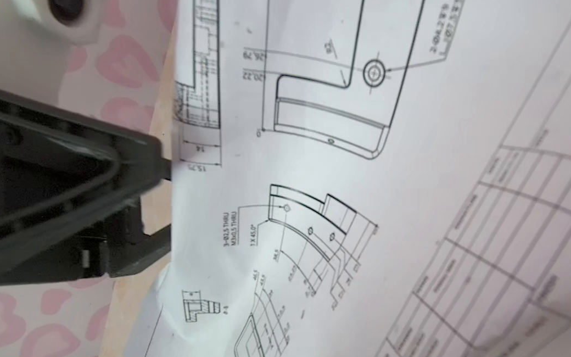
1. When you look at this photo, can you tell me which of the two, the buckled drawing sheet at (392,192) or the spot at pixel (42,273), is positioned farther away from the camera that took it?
The spot at pixel (42,273)
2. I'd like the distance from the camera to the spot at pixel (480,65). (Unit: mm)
97 mm
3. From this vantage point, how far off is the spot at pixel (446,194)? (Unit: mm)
97 mm
